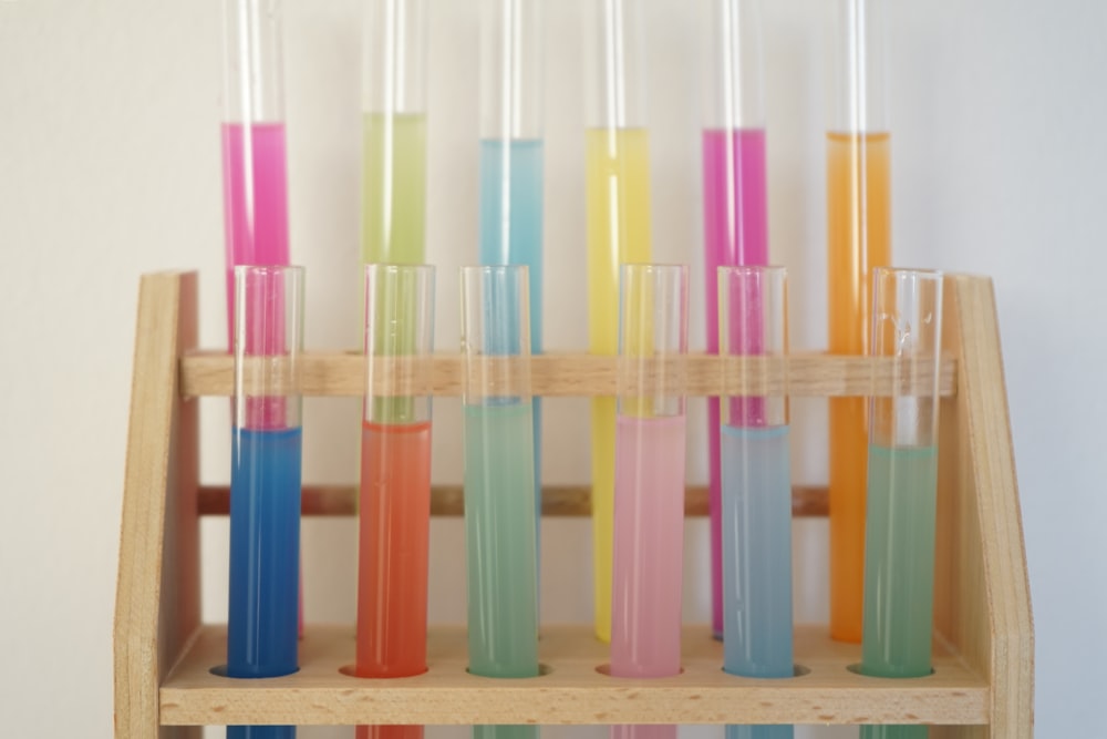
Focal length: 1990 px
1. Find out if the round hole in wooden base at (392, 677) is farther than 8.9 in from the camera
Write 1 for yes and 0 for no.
1
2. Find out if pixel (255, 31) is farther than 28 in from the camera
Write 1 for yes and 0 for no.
0
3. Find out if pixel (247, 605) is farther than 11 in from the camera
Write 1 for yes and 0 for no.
1
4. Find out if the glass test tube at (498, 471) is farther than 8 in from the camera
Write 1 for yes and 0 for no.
1
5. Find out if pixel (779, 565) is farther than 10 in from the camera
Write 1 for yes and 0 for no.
1
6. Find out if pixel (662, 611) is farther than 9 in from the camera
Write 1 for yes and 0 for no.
1
